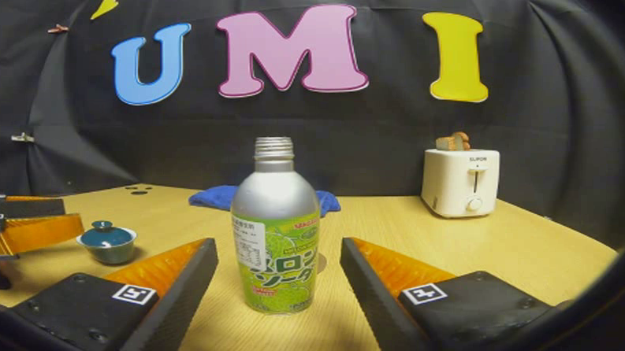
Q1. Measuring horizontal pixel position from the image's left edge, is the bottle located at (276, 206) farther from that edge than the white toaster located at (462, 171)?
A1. No.

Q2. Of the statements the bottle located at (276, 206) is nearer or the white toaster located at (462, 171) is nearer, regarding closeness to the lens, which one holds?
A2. The bottle is nearer.

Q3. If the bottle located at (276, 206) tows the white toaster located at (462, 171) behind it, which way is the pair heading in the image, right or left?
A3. Left.

